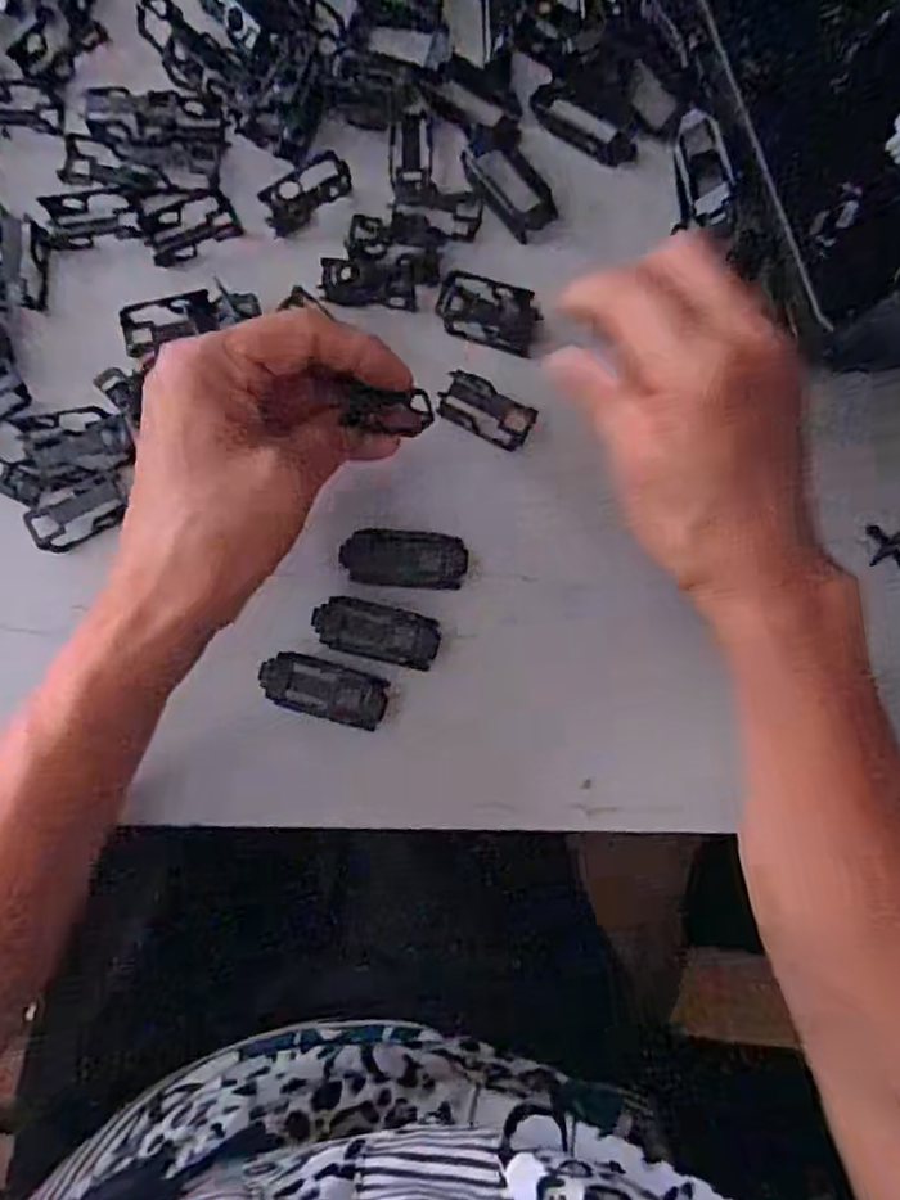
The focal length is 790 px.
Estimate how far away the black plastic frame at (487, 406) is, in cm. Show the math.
Endpoints: (438, 393), (526, 440)
True size: about 4.2 cm
Apparent size = sqrt((526 - 438)^2 + (440 - 393)^2) = 100 px
Depth = focal length * true size / apparent size = 790 * 4.2 / 100 = 33.2 cm
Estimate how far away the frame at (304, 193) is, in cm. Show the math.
Endpoints: (267, 219), (348, 166)
True size: about 4.1 cm
Apparent size = sqrt((348 - 267)^2 + (219 - 166)^2) = 97 px
Depth = focal length * true size / apparent size = 790 * 4.1 / 97 = 33.4 cm
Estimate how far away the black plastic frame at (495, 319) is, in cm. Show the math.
Endpoints: (438, 296), (541, 329)
True size: about 4.6 cm
Apparent size = sqrt((541 - 438)^2 + (329 - 296)^2) = 108 px
Depth = focal length * true size / apparent size = 790 * 4.6 / 108 = 33.6 cm
